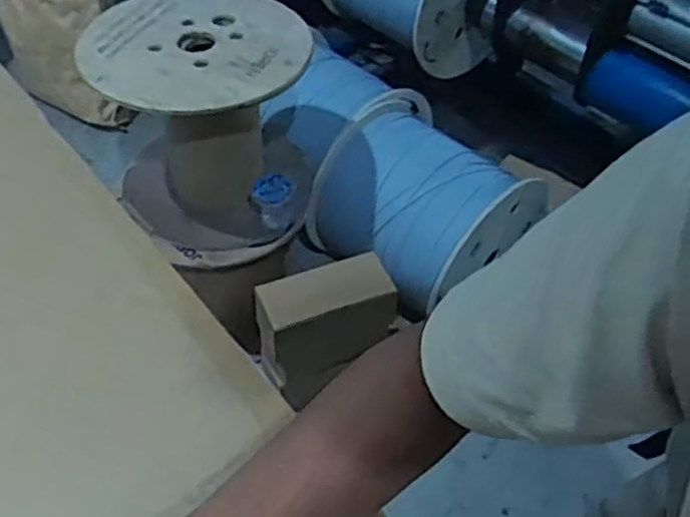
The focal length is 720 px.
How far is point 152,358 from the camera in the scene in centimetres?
52.4

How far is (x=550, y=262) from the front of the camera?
34.4 centimetres

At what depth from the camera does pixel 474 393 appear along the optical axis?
37.9cm

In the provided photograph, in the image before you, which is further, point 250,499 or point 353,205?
point 353,205

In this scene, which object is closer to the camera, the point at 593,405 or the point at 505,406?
the point at 593,405

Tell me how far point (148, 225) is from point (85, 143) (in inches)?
26.84

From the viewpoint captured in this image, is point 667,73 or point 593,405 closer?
point 593,405

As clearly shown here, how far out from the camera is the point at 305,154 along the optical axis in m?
1.351

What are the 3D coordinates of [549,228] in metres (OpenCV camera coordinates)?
(0.101, -0.015, 0.356)

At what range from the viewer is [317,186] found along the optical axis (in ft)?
4.602

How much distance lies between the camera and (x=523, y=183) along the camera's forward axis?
1.252m

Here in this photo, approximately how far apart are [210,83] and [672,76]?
780 millimetres

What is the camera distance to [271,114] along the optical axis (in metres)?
1.406

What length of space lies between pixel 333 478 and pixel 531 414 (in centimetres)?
10.6

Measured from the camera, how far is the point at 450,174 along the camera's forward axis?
50.68 inches

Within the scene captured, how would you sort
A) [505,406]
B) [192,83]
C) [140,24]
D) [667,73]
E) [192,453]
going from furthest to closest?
[667,73]
[140,24]
[192,83]
[192,453]
[505,406]

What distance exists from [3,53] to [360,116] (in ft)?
4.092

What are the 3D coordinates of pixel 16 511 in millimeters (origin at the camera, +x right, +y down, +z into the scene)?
(-211, 162, 461)

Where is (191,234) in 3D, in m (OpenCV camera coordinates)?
(-0.252, -0.039, 1.177)

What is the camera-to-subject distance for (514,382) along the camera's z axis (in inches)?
14.28

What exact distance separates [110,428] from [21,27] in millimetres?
1425

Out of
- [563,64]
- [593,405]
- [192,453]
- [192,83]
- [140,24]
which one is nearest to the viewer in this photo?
[593,405]

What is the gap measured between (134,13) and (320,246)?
577mm
